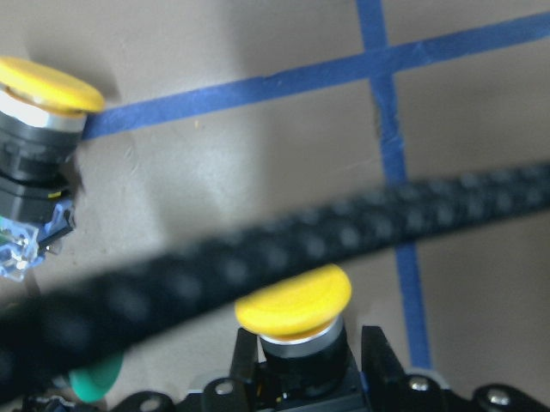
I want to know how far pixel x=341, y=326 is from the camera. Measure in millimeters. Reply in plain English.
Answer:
Pixel x=341, y=326 lies at roughly 142 millimeters from the camera.
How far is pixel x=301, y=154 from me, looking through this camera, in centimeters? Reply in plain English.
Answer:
From the lens, pixel x=301, y=154 is about 19.2 centimeters away.
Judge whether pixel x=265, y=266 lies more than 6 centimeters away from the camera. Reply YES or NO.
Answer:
YES.
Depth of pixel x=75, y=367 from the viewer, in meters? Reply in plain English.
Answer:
Pixel x=75, y=367 has a depth from the camera of 0.098 meters.
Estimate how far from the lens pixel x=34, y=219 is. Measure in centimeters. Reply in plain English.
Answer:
From the lens, pixel x=34, y=219 is about 18.1 centimeters away.
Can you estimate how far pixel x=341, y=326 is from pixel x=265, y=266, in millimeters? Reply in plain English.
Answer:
Taking depth into account, pixel x=265, y=266 and pixel x=341, y=326 are 38 millimeters apart.
